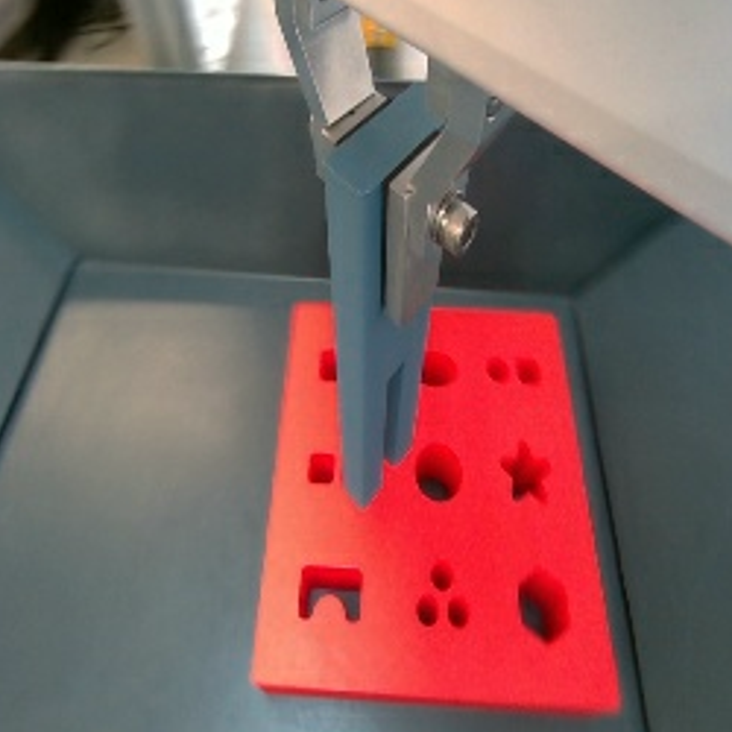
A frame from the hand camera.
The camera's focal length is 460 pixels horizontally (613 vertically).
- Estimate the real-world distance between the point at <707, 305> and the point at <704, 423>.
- roughly 7.4 centimeters
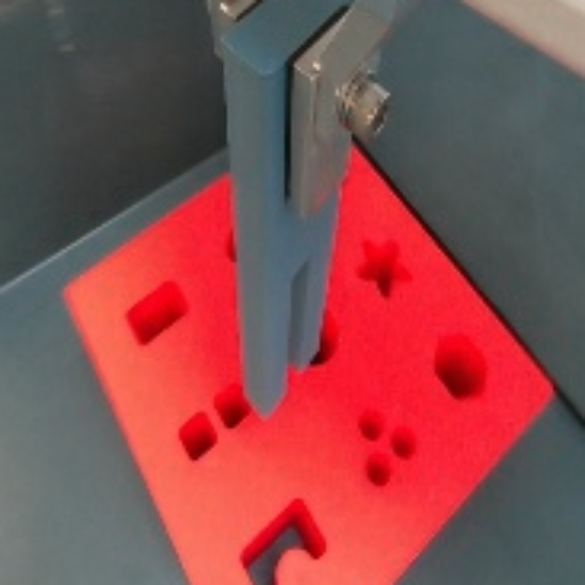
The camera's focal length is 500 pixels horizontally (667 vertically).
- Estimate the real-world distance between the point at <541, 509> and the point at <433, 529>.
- roughly 10.7 centimeters
